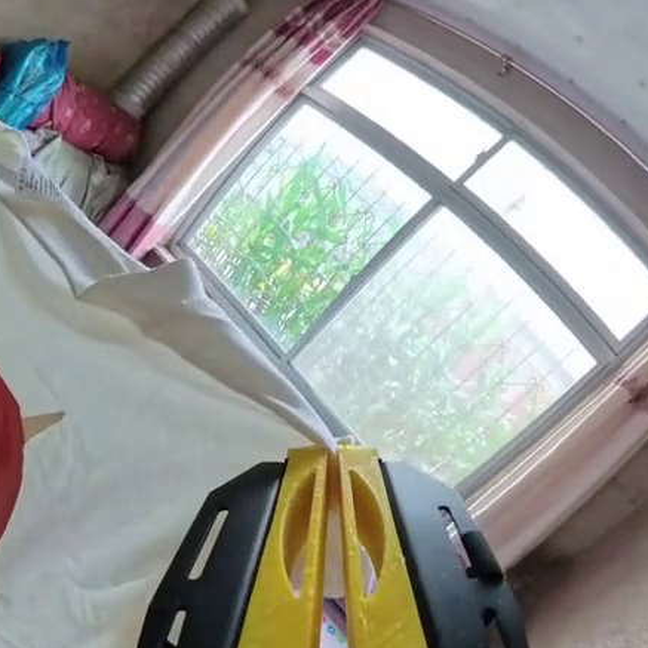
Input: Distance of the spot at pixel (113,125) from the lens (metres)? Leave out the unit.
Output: 2.369
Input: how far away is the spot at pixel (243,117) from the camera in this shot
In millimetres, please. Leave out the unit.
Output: 2264
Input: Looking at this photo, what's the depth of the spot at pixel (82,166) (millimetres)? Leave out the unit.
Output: 2218
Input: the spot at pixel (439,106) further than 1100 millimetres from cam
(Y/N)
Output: Y.
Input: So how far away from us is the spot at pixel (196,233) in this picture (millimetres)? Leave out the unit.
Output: 2678
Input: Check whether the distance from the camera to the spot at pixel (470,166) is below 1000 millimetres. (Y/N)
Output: N.
